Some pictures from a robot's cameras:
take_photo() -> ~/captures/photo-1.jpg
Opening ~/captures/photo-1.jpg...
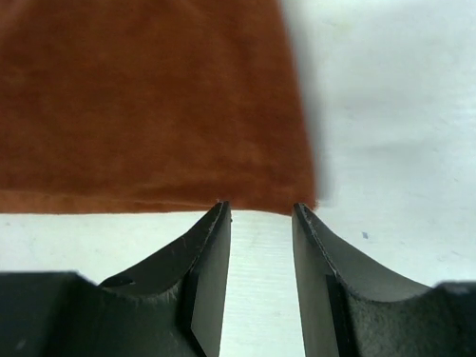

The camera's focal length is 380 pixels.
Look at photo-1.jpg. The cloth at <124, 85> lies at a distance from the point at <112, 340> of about 20.3 cm.
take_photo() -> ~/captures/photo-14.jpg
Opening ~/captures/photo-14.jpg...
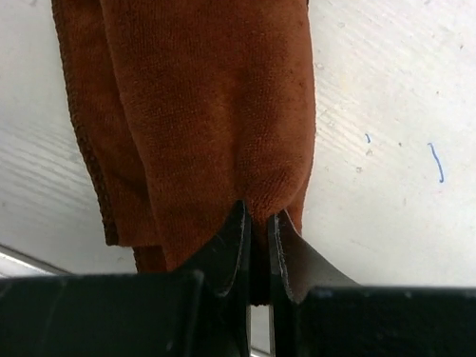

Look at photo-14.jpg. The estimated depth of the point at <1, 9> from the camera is 17.4 cm.
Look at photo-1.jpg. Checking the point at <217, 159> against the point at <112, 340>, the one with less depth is the point at <112, 340>.
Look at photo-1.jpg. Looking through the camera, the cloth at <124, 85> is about 22.6 cm away.
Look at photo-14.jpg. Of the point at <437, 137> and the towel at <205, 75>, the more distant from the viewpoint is the point at <437, 137>.
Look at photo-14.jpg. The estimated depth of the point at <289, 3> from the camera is 15.4 cm.
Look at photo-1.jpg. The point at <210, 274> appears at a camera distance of 9.7 cm.
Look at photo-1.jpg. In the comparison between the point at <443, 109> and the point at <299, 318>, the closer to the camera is the point at <443, 109>.
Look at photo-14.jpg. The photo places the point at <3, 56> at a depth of 17.6 cm.
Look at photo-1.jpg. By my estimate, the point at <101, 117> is 24.5 cm from the camera.
